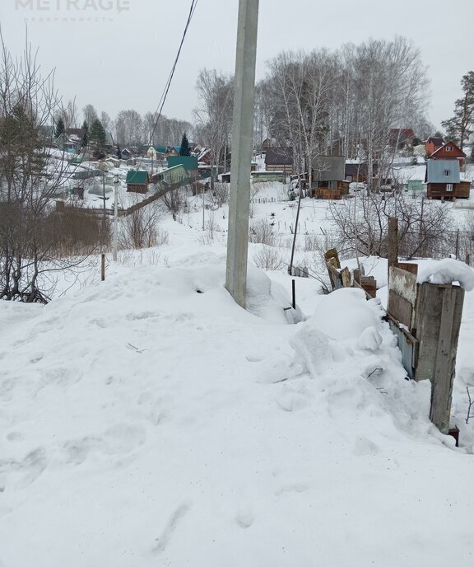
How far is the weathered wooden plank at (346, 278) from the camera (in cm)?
628.5
